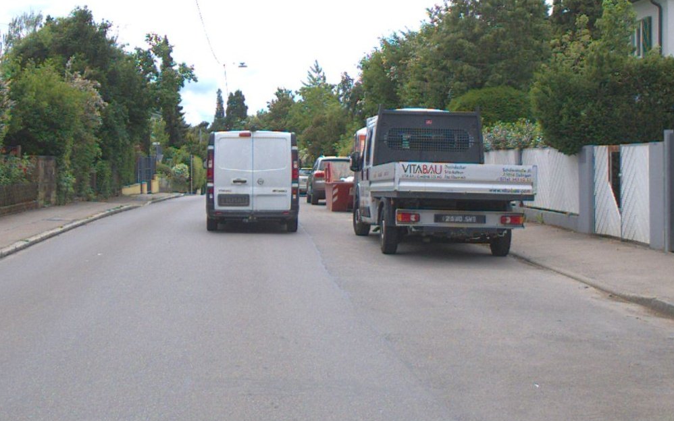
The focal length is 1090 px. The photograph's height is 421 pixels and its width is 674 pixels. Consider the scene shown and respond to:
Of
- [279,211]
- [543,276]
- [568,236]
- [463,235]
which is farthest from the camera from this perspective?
[279,211]

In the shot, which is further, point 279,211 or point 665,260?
point 279,211

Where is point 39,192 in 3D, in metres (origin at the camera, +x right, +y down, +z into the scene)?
(-8.20, -0.47, 29.63)

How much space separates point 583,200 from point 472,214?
4.65 meters

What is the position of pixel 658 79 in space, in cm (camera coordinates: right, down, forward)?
(586, -229, 2023)

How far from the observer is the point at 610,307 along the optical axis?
11.3 meters

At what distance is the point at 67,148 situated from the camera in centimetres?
3264

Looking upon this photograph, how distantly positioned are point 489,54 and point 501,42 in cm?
84

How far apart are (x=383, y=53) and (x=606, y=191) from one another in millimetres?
23548

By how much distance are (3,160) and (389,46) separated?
709 inches

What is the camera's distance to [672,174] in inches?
637

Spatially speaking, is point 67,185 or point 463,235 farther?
point 67,185

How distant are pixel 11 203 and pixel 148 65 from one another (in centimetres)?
2102

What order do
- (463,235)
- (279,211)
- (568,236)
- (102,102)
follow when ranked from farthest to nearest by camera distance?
(102,102)
(279,211)
(568,236)
(463,235)

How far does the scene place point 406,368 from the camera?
7778 mm

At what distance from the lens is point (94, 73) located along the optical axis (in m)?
43.2

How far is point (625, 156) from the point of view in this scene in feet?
59.9

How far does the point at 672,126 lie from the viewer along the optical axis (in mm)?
16184

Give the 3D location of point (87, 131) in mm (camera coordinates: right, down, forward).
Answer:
(-8246, -2490, 35599)

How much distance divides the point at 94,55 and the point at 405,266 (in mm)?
31706

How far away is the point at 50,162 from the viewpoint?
31.5 meters

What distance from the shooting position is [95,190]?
3911 centimetres

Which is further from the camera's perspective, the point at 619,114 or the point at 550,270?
the point at 619,114
